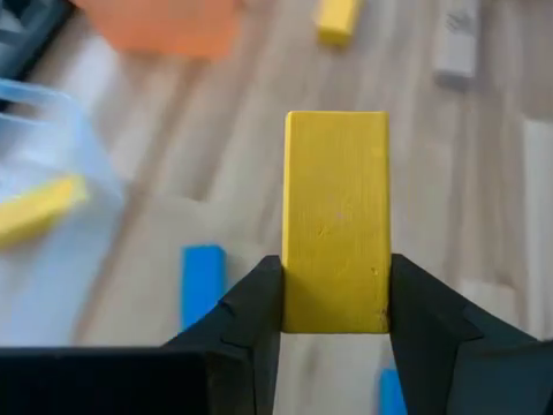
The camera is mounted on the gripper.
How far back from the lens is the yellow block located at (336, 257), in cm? The depth is 9.6 centimetres.
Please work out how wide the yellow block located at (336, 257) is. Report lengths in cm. Looks like 2.7 centimetres.
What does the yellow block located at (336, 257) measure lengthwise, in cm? close to 5.8 centimetres
